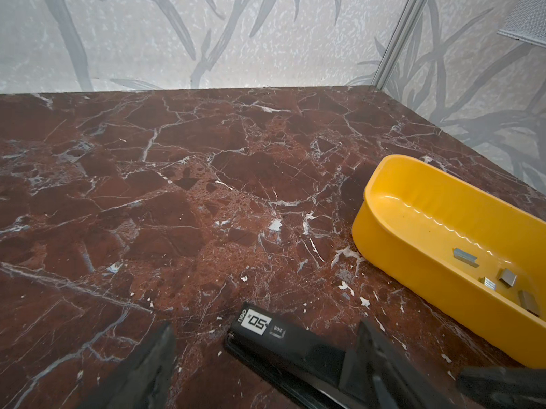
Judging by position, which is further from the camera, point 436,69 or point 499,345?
point 436,69

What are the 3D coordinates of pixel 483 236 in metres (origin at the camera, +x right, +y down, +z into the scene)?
(0.281, 0.039, 0.317)

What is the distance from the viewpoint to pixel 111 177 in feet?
0.933

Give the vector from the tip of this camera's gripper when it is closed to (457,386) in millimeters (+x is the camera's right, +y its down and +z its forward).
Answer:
(103, 42, 34)

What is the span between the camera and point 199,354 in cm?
18.4

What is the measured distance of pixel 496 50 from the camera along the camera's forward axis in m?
0.547

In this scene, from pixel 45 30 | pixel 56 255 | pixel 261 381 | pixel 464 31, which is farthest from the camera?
pixel 464 31

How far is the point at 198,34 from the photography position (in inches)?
18.25

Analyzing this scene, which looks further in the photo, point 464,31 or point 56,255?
point 464,31

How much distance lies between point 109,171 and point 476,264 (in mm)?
479

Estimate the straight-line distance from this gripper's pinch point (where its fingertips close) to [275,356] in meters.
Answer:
0.083

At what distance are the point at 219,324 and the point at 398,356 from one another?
0.163m

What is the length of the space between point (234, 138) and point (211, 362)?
1.010 feet

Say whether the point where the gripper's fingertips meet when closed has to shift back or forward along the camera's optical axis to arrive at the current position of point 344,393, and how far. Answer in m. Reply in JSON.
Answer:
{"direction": "forward", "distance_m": 0.044}

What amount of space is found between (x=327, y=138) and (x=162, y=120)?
30.5cm

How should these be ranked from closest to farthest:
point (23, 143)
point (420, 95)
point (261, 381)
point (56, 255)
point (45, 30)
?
1. point (261, 381)
2. point (56, 255)
3. point (23, 143)
4. point (45, 30)
5. point (420, 95)

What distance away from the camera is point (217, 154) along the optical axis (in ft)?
1.166

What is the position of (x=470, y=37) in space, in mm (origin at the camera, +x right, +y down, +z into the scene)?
(483, -383, 579)

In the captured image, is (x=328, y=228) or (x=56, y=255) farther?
(x=328, y=228)

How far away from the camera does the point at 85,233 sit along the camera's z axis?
229 millimetres

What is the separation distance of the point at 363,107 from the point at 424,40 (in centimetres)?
28.2

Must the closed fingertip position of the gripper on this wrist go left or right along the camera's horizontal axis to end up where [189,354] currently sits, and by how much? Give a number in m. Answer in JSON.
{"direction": "left", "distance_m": 0.063}

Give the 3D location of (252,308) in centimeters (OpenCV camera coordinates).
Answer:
(-1.6, 7.6, 18.1)

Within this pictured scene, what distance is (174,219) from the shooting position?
26.2 centimetres

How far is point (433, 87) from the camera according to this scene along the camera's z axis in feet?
2.186

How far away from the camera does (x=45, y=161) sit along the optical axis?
10.97 inches

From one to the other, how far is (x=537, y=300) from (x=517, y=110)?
0.465 metres
